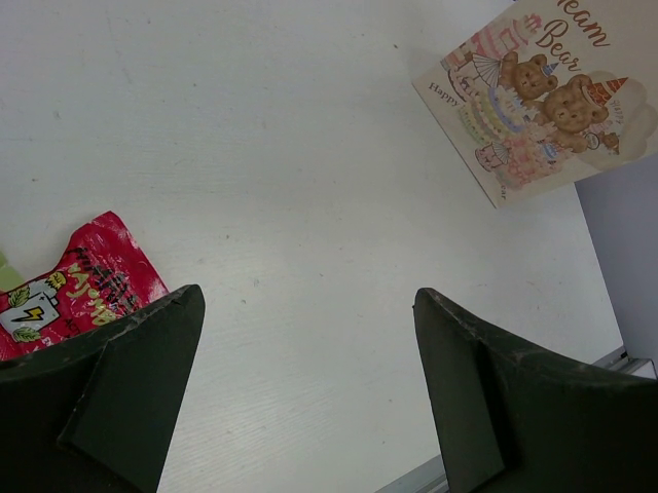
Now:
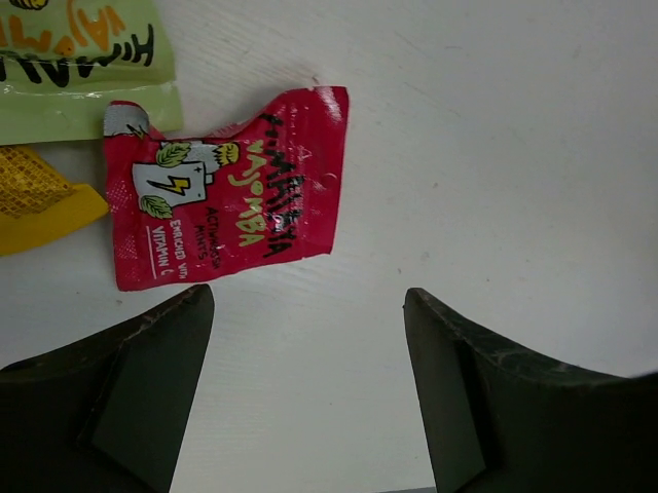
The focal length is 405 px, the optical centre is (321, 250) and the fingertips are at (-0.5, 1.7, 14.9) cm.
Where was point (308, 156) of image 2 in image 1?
[119, 260]
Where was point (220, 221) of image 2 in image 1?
[79, 325]
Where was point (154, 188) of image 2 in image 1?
[18, 323]
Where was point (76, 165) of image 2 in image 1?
out of view
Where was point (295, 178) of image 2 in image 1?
[118, 276]
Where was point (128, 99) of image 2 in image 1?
out of view
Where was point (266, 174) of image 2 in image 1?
[94, 282]
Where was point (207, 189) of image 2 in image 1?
[56, 308]
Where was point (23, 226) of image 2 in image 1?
out of view
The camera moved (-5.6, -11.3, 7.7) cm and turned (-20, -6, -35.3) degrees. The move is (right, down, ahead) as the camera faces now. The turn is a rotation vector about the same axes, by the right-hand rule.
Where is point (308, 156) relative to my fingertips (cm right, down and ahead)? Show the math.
Match in image 1: (119, 260)
Lens distortion: small
Without the rotation = (119, 260) rotated by (20, 6, 35.3) degrees = (226, 9)
Shift in y = 9 - 156 = -147 px
Pixels from centre = 9 - 250 = -241 px
Depth = (focal length × move down - pixels from centre × move ahead) / shift = (405 × (-11.3) - (-241) × 7.7) / (-147) = (-4576.5 - (-1855.7)) / (-147) = -2720.8 / (-147) = 18.5 cm
Right of the camera = (x - centre x) × depth / focal length = (308 - 321) × 18.5 / 405 = -0.6 cm
Down from the camera = (y - centre y) × depth / focal length = (156 - 250) × 18.5 / 405 = -4.3 cm
From the fingertips = (right, down, depth) - fingertips = (-0.6, -4.3, 18.5) - (-0.5, 1.7, 14.9) = (-0.1, -6.0, 3.6) cm
Would closing now pinch that exact spot? no
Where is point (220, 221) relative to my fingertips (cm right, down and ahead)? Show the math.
Match in image 1: (79, 325)
Lens distortion: small
Without the rotation = (79, 325) rotated by (20, 6, 35.3) degrees = (163, 48)
Shift in y = 48 - 221 = -173 px
Pixels from centre = 48 - 250 = -202 px
Depth = (focal length × move down - pixels from centre × move ahead) / shift = (405 × (-11.3) - (-202) × 7.7) / (-173) = (-4576.5 - (-1555.4)) / (-173) = -3021.1 / (-173) = 17.5 cm
Right of the camera = (x - centre x) × depth / focal length = (220 - 321) × 17.5 / 405 = -4.4 cm
Down from the camera = (y - centre y) × depth / focal length = (221 - 250) × 17.5 / 405 = -1.3 cm
From the fingertips = (right, down, depth) - fingertips = (-4.4, -1.3, 17.5) - (-0.5, 1.7, 14.9) = (-3.9, -3.0, 2.6) cm
Would closing now pinch that exact spot? no
